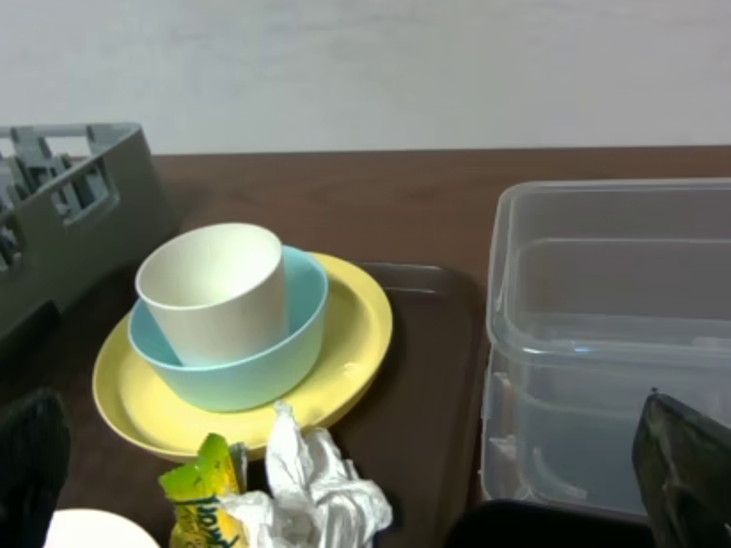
what's the camera-frame offset from the snack wrapper at 204,481 to the light blue bowl at 236,385 (left/right, up/down, forward/back)? Roughly is fine.
7 millimetres to the right, 33 millimetres up and 42 millimetres forward

is the white cup at 213,277 down or up from the light blue bowl at 236,385 in the photo? one word answer
Up

If the gripper travels 89 millimetres the way it's pointing, do its fingertips pass the point level with the white cup at 213,277?
No

Is the gripper situated to the left of the white cup at 213,277?
No

